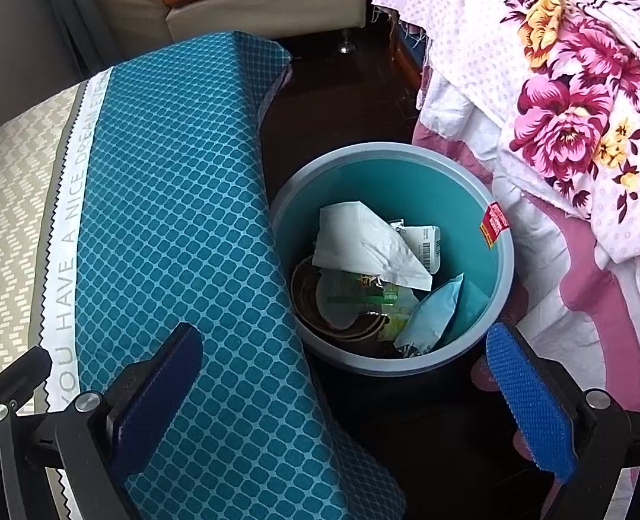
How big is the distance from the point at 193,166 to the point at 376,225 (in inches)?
7.74

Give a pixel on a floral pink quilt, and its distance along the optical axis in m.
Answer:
(617, 109), 0.233 m

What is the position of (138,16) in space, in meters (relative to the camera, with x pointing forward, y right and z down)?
(0.835, -0.580, -0.726)

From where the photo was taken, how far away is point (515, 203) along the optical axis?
0.38 metres

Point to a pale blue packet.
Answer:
[437,313]

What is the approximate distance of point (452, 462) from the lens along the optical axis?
526 mm

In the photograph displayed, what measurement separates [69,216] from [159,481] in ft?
0.87

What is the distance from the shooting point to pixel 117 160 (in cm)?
33.4

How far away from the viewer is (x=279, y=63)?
0.52 metres

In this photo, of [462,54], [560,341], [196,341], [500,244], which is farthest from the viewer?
[462,54]

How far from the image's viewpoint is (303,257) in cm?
41.2

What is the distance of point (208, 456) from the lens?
207 mm

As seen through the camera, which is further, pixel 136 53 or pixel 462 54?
pixel 136 53

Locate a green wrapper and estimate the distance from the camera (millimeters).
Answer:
[360,293], 381 millimeters

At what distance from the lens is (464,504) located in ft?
1.60

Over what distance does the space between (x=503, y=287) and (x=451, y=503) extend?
450 millimetres

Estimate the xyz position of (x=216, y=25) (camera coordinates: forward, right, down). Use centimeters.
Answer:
(93.8, -33.9, -72.1)

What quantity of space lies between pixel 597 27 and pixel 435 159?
0.855 ft

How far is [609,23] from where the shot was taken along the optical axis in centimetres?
26.0

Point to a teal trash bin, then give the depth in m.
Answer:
(493, 270), 0.328 m
